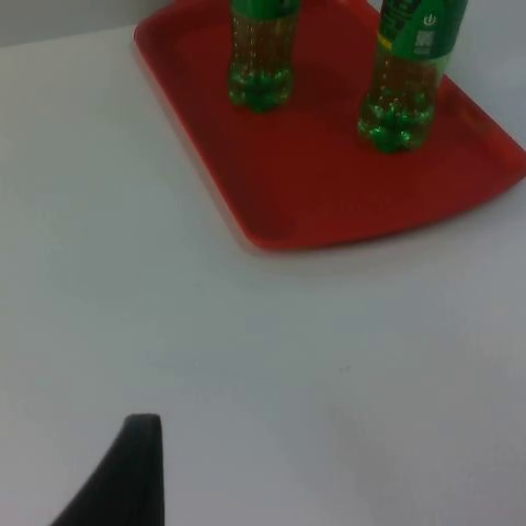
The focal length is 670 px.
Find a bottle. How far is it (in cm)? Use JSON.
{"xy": [418, 33], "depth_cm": 49.7}
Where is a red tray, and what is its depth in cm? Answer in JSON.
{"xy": [300, 183], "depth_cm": 56.5}
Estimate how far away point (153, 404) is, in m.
0.44
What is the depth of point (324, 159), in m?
0.58
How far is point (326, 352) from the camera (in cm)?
46.1
